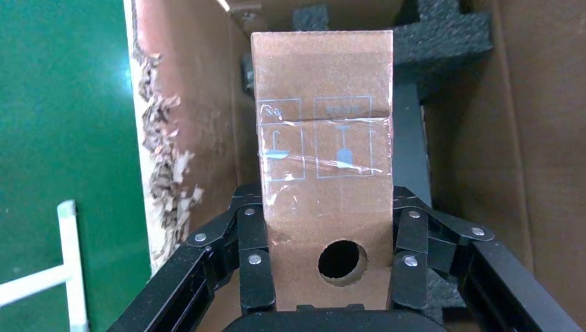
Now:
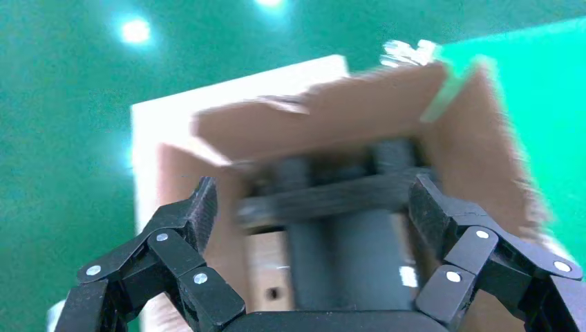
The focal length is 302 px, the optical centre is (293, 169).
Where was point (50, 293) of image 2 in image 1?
[62, 172]
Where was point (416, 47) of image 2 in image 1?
out of view
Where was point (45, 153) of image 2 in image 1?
[34, 20]
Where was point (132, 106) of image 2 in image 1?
out of view
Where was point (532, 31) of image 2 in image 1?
out of view
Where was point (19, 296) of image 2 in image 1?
[33, 174]
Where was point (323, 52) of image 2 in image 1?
out of view
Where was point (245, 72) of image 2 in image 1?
out of view
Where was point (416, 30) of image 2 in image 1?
out of view
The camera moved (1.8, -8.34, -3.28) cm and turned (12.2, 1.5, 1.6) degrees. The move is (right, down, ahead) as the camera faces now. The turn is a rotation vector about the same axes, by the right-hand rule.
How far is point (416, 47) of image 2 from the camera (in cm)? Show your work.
In image 1: out of view, so can't triangulate
Depth by eye ≈ 43.4 cm
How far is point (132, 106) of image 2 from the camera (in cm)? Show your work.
In image 1: out of view, so can't triangulate
Depth by eye ≈ 47.6 cm
